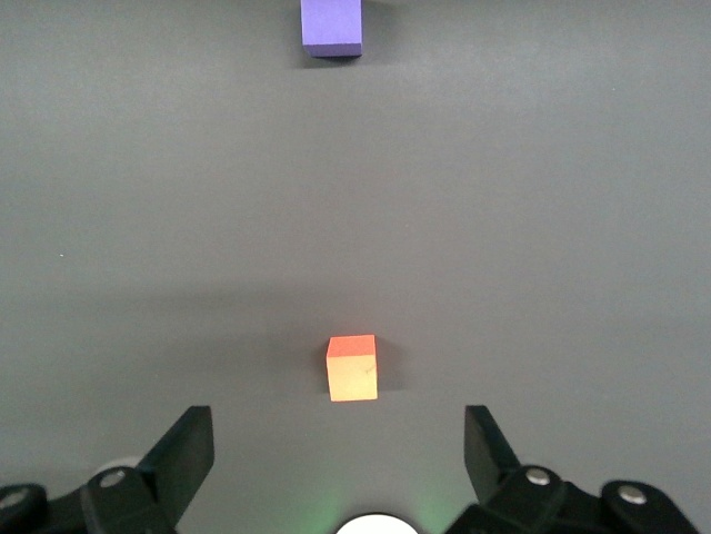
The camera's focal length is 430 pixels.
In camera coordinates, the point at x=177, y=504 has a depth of 12.7 centimetres.
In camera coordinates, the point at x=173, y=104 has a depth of 52.1 centimetres.
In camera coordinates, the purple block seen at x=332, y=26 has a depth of 44.1 centimetres.
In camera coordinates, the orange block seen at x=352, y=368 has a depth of 54.5 centimetres.
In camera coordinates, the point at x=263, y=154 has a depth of 53.4 centimetres.
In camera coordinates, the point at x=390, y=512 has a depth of 66.9 centimetres.
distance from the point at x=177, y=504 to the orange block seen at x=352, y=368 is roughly 42.5 centimetres
